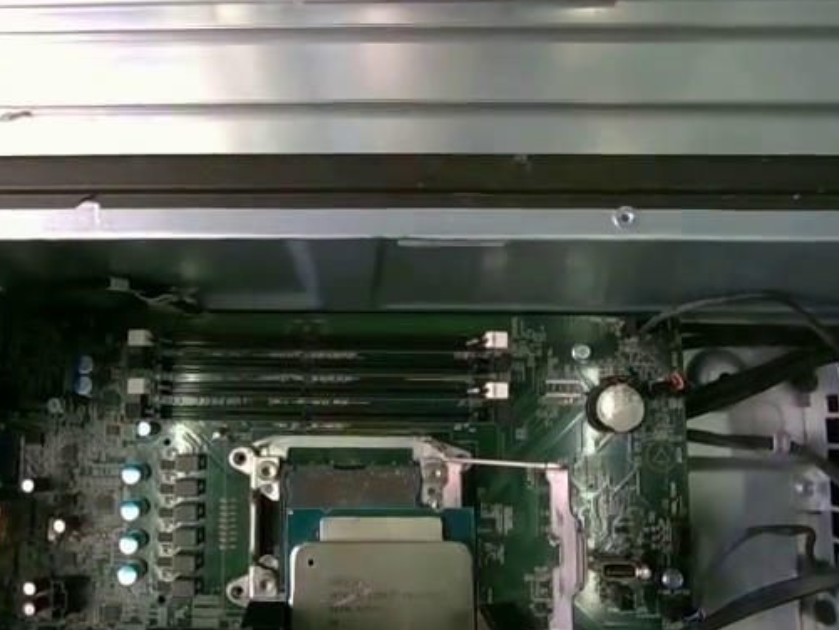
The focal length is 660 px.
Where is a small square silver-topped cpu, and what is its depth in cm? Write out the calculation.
Location: (384, 609)
Opposite edges: (293, 628), (473, 628)
Size in the image = 473 - 293 = 180 px
Actual size: about 4.0 cm
Distance from the camera = focal length * actual size / size in the image = 660 * 4.0 / 180 = 14.7 cm
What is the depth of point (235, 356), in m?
0.289
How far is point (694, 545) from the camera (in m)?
0.287
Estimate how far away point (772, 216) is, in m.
0.138
